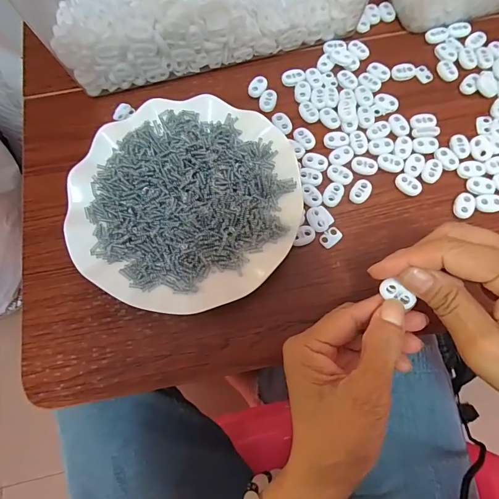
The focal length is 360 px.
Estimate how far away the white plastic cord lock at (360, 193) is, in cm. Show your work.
Edge pixels: (368, 180), (353, 202)
Real span ~ 2.3 cm
Span in pixels = sqrt((368 - 353)**2 + (202 - 180)**2) = 27 px
Distance from the camera = focal length * real span / span in pixels = 360 * 2.3 / 27 = 30.7 cm
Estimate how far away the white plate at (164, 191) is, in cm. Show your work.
Edge pixels: (68, 204), (303, 204)
Real span ~ 19.6 cm
Span in pixels = 303 - 68 = 235 px
Distance from the camera = focal length * real span / span in pixels = 360 * 19.6 / 235 = 30.0 cm
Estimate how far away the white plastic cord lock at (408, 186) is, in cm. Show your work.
Edge pixels: (397, 176), (419, 193)
Real span ~ 2.5 cm
Span in pixels = sqrt((419 - 397)**2 + (193 - 176)**2) = 28 px
Distance from the camera = focal length * real span / span in pixels = 360 * 2.5 / 28 = 32.1 cm
